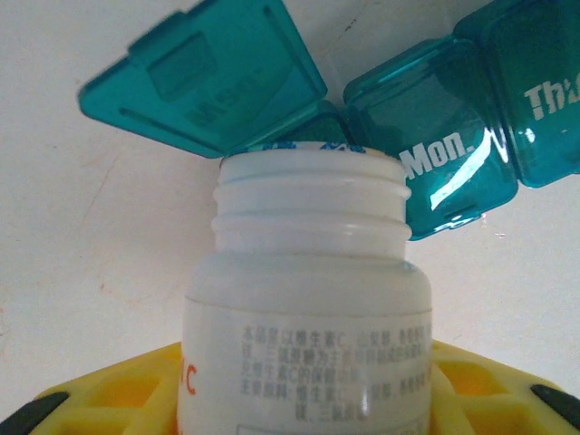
<question>camera to the spot at <475, 88> distance pls
Answer in a sentence.</question>
<answer>The camera sees the spot at <475, 88> at a depth of 7.0 cm.</answer>
<question>Please tell me the depth of the spot at <529, 388> as seen from the camera. Answer in a sentence.</question>
<answer>The camera is separated from the spot at <529, 388> by 6.6 cm.</answer>
<question>How far does the camera sit from the spot at <477, 184>? Answer in a sentence.</question>
<answer>The spot at <477, 184> sits 7.9 cm from the camera.</answer>
<question>How far into the scene is the spot at <352, 82>, counting from the camera? Answer in a sentence.</question>
<answer>The scene depth at the spot at <352, 82> is 8.6 cm.</answer>
<question>Which one is closer to the lens, the spot at <195, 391> or the spot at <81, 151>, in this image? Answer in a sentence.</question>
<answer>Between the spot at <81, 151> and the spot at <195, 391>, the nearer to the camera turns out to be the spot at <195, 391>.</answer>
<question>Estimate depth: the spot at <307, 108>. Answer in a sentence.</question>
<answer>Measured from the camera, the spot at <307, 108> is 6.8 cm away.</answer>
<question>What distance separates the spot at <352, 82> from the spot at <81, 151>? Answer in a sentence.</question>
<answer>The direct distance between the spot at <352, 82> and the spot at <81, 151> works out to 7.9 cm.</answer>
